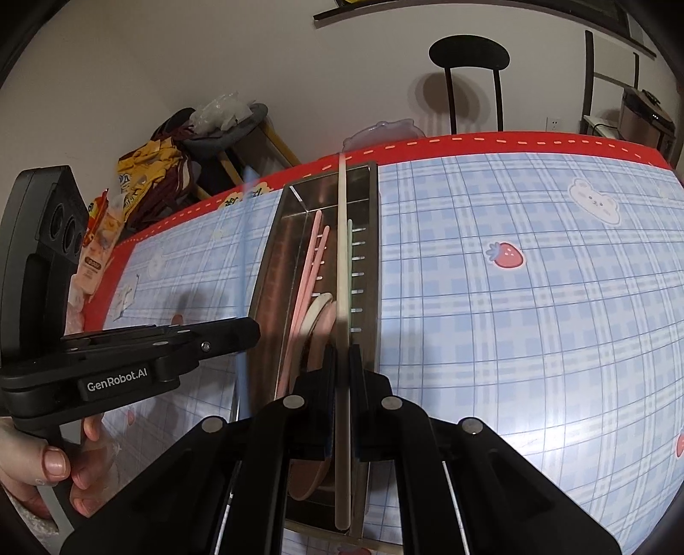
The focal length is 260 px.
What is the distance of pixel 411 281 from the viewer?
198 millimetres

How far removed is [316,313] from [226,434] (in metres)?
0.131

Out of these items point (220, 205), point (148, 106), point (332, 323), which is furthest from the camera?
point (148, 106)

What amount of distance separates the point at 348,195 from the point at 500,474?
0.255 metres

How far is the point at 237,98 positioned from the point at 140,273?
0.674 meters

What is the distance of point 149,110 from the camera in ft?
2.374

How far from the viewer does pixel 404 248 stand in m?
0.214

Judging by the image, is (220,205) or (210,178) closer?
(220,205)

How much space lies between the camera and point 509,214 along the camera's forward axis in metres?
0.191

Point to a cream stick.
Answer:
(342, 265)

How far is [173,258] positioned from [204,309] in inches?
6.14

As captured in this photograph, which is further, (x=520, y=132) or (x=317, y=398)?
(x=520, y=132)

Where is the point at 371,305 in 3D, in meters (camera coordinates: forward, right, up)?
(0.156, 0.019, -0.013)

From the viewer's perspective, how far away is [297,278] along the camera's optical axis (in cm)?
23.3

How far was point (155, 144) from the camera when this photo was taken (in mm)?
657

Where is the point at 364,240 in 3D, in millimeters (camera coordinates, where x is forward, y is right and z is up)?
(229, 21, 38)

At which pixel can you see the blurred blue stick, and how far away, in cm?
(245, 277), 26.7 cm

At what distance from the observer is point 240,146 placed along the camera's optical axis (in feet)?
3.389

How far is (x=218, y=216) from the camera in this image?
13.96 inches
